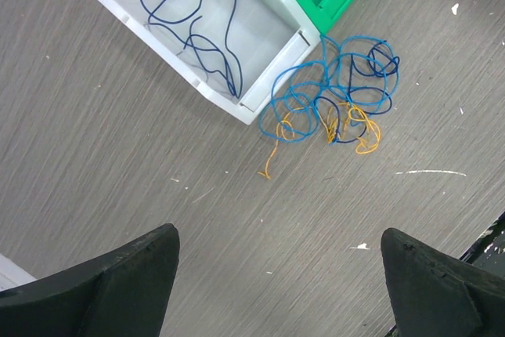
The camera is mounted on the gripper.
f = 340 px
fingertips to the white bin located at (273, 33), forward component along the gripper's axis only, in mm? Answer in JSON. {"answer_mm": 294}
